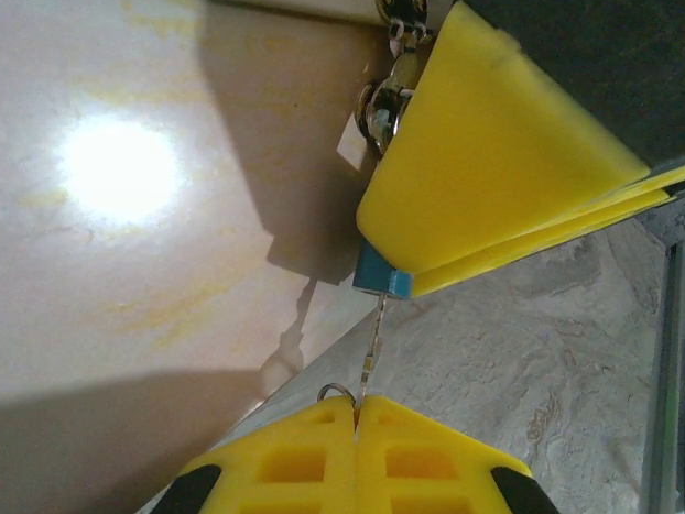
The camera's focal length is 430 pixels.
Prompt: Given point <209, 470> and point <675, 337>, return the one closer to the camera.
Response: Of point <209, 470> and point <675, 337>, the one in front from the camera's view is point <209, 470>.

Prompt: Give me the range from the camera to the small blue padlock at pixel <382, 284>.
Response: From the lens, the small blue padlock at pixel <382, 284> is about 8.1cm away.

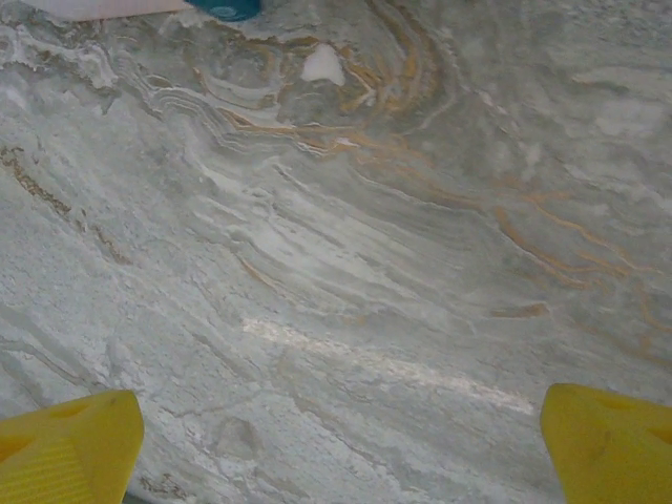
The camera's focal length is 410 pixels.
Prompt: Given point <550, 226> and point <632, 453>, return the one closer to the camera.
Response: Of point <550, 226> and point <632, 453>, the one in front from the camera's view is point <632, 453>.

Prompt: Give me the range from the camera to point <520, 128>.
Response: From the lens, point <520, 128> is about 17.7cm away.

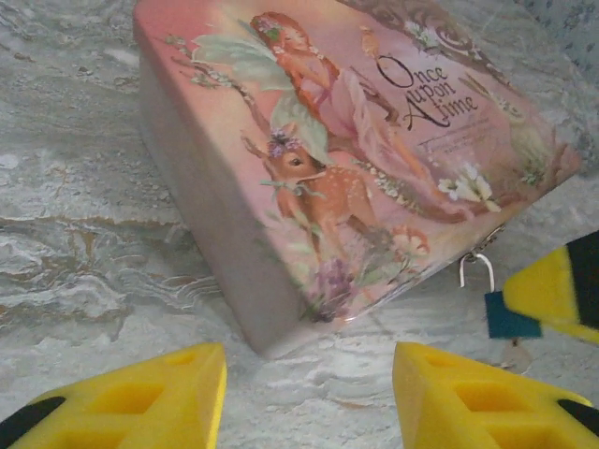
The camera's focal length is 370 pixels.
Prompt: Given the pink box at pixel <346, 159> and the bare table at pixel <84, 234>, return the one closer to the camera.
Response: Of the pink box at pixel <346, 159> and the bare table at pixel <84, 234>, the one in front from the camera's view is the pink box.

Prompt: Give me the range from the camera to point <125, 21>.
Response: From the lens, point <125, 21> is about 28.1cm away.

